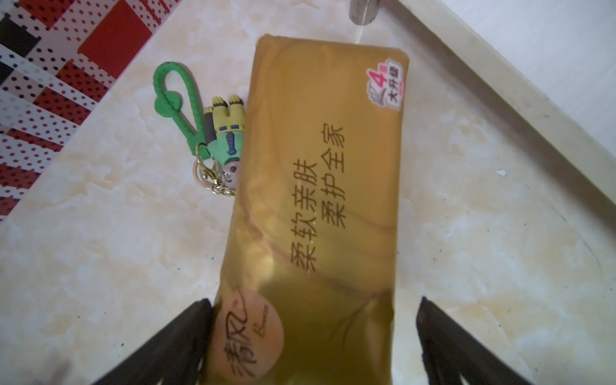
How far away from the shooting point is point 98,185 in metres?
0.178

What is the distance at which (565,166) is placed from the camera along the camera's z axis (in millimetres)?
165

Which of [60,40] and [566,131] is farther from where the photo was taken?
[60,40]

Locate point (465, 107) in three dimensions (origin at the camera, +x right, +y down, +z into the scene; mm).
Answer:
(127, -63, 177)

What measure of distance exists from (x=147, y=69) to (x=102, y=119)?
0.186 ft

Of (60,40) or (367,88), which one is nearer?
(367,88)

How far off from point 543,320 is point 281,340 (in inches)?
7.42

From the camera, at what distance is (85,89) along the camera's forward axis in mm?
230

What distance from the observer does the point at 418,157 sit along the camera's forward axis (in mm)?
171

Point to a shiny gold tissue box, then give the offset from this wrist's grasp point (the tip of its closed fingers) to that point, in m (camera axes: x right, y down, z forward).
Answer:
[317,187], offset (0.003, -0.051, -0.007)

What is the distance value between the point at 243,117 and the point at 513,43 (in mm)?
168

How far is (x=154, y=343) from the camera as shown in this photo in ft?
0.235

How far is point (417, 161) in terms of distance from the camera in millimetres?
171

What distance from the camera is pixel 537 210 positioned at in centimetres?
16.0

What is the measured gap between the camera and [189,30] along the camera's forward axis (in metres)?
0.202

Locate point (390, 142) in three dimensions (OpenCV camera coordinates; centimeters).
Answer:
(3.6, -2.0, 9.7)

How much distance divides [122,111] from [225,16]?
12.4 centimetres

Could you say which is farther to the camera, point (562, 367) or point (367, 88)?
point (562, 367)
